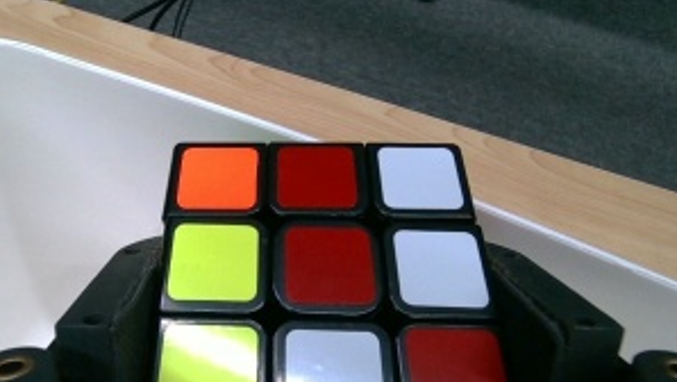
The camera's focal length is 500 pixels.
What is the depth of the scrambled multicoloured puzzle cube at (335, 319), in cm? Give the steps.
Actual span ≈ 5.6 cm
Edge pixels: (162, 319), (491, 319)
Span in the image = 491 - 162 = 329 px
Distance = focal length * actual span / span in the image = 500 * 5.6 / 329 = 8.5 cm
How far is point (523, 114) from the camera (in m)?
1.119
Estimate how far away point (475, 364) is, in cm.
8.1
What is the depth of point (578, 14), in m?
1.256
